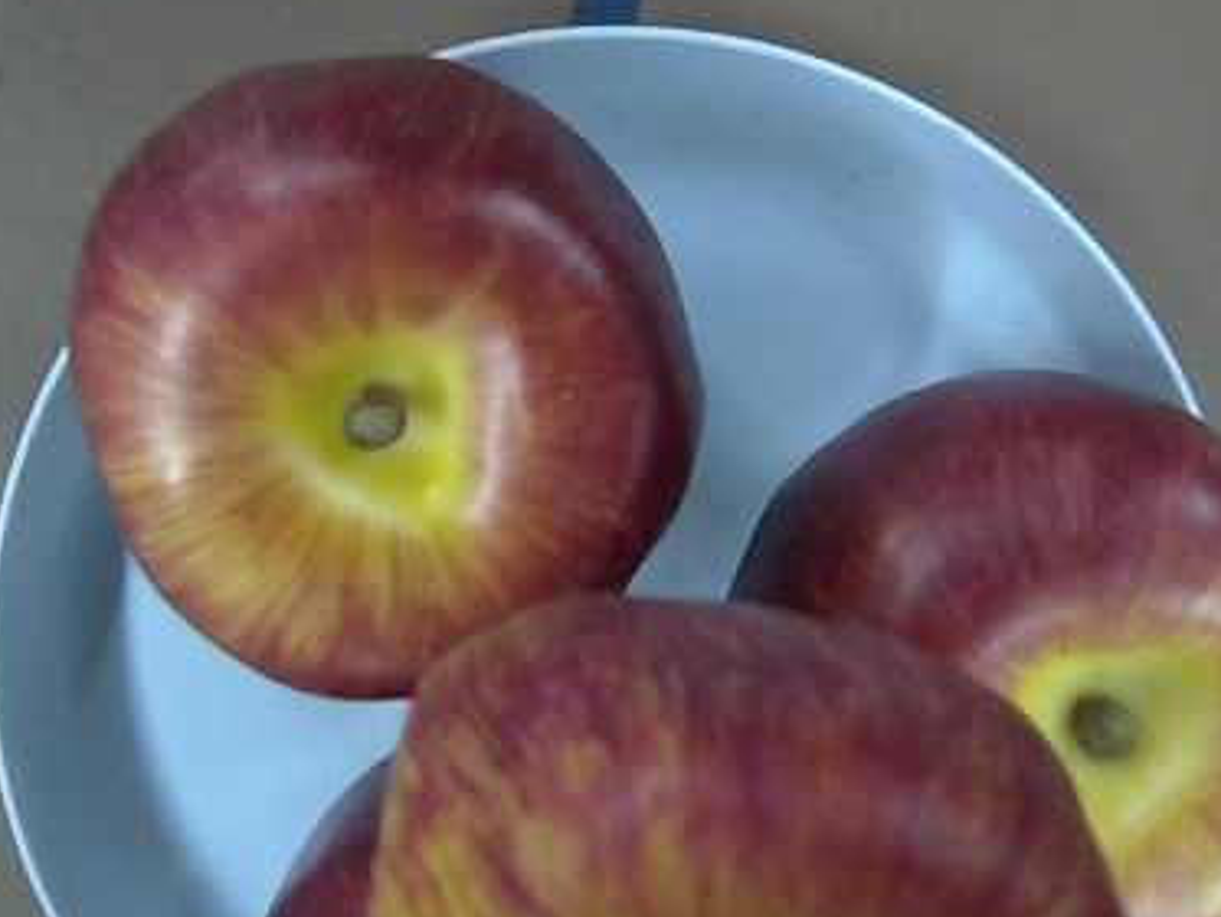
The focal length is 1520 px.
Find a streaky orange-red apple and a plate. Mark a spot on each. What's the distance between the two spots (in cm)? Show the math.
Streaky orange-red apple: pixel (741, 882), depth ≈ 10.7 cm
Plate: pixel (862, 257), depth ≈ 23.1 cm
Difference in the image plane ≈ 6.1 cm
Depth difference = 23.1 − 10.7 = 12.4 cm
Total distance = √(difference in the image plane² + depth difference²) = √(6.1² + 12.4²) = 13.8 cm
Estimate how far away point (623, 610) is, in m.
0.126
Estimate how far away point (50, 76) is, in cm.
22.9
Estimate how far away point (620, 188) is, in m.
0.183
